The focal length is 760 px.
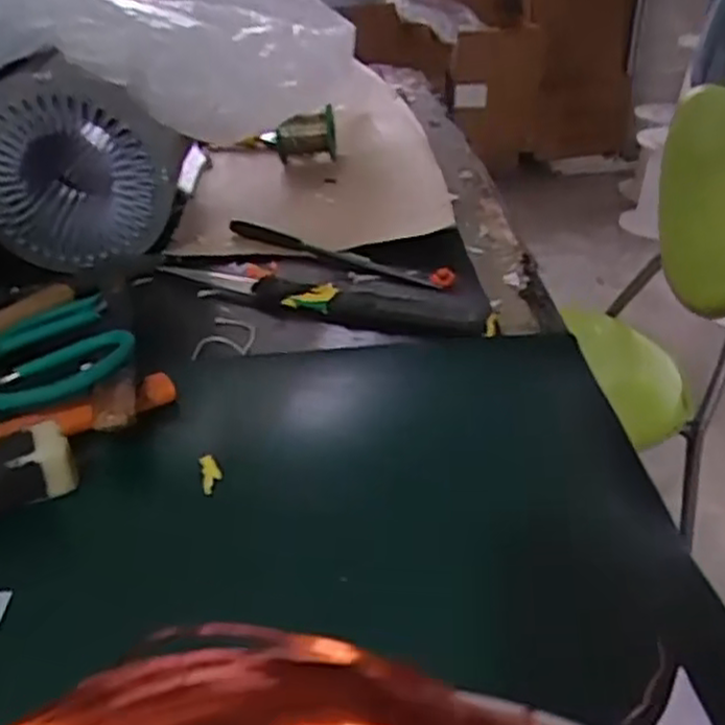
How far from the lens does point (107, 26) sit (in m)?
0.507

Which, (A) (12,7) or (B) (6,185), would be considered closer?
(A) (12,7)

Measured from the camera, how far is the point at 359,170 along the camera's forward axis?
811 millimetres

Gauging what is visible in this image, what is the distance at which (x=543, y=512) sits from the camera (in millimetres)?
381

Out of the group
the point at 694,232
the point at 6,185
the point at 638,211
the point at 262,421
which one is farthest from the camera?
the point at 638,211

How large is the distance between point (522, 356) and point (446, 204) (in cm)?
28.7

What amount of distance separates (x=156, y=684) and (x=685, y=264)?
3.440 feet

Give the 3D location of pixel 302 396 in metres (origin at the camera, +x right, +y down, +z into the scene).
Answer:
(-0.037, 0.021, 0.469)

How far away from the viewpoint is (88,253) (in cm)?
63.1

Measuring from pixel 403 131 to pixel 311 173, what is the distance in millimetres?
140

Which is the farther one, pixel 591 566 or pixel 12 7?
pixel 12 7

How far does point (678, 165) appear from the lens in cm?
100.2

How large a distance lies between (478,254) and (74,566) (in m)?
0.390

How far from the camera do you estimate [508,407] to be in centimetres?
43.3

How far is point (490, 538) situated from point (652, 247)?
2.517 m

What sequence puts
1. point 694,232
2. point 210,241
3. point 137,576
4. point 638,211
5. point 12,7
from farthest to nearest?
1. point 638,211
2. point 694,232
3. point 210,241
4. point 12,7
5. point 137,576

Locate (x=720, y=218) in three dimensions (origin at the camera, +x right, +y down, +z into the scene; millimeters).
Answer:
(466, -187, 995)

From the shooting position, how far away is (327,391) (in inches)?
18.53

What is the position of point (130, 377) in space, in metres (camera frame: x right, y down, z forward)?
(-0.131, 0.009, 0.431)

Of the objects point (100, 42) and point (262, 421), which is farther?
point (100, 42)

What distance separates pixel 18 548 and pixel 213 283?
0.268 m

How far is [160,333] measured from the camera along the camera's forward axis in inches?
21.16

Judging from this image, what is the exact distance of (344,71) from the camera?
0.877 meters
